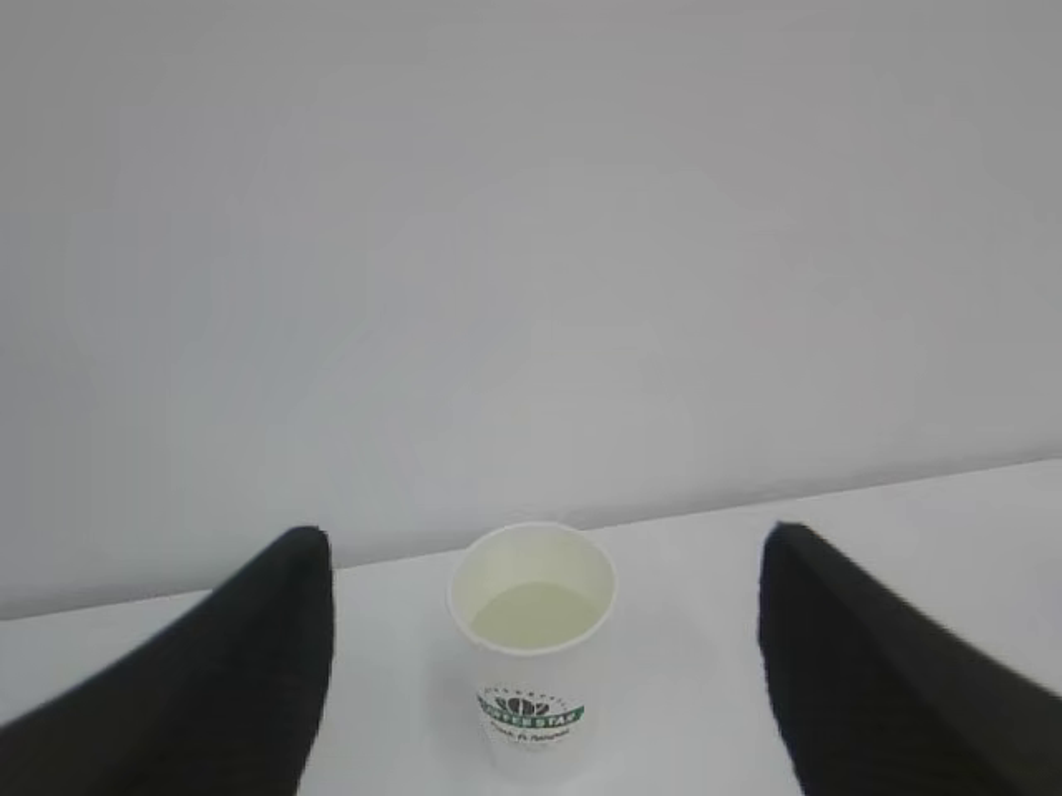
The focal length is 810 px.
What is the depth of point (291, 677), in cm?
9.6
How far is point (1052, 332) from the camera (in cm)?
61.3
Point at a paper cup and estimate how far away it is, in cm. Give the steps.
Pixel: (536, 695)
Edges: (470, 651), (604, 651)
Apparent size = 604 - 470 = 134 px
Actual size ≈ 6.3 cm
Depth = focal length × actual size / apparent size = 810 × 6.3 / 134 = 38.1 cm
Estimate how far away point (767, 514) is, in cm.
61.1
